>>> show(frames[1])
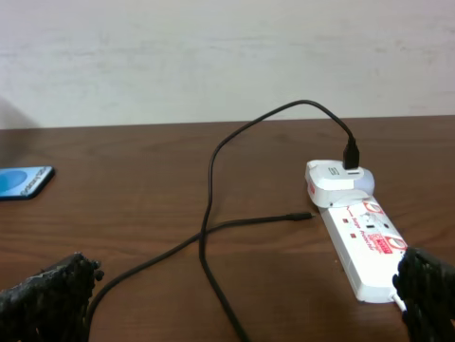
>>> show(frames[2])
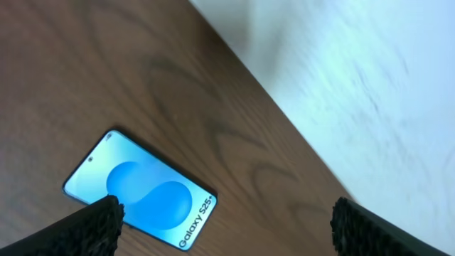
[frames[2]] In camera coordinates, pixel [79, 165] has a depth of 9 inches.
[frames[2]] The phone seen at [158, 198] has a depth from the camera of 10 inches.
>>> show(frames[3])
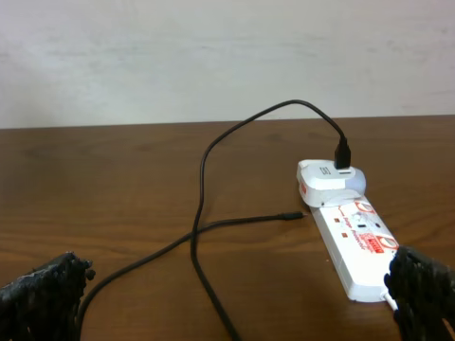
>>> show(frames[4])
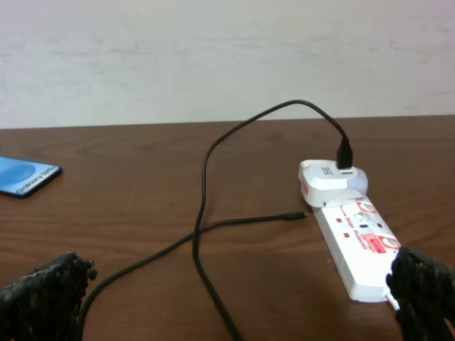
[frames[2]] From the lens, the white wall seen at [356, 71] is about 9 inches away.
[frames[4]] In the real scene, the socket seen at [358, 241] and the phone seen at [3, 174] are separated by 19 inches, point to point.
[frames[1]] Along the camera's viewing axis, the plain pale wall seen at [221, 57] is 22 inches out.
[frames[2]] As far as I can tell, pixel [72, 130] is 9 inches from the camera.
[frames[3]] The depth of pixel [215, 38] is 21 inches.
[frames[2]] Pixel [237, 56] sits 13 inches from the camera.
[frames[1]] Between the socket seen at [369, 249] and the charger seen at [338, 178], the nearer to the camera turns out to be the socket.
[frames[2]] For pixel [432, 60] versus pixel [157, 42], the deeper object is pixel [157, 42].
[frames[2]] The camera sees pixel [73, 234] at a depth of 3 inches.
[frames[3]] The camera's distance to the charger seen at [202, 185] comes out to 16 inches.
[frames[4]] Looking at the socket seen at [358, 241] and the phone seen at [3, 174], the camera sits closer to the socket.
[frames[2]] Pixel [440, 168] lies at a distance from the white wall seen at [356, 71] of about 7 inches.
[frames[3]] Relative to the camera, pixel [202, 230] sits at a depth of 14 inches.
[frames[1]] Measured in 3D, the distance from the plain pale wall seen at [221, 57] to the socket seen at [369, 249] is 16 inches.
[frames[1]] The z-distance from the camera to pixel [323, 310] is 10 inches.
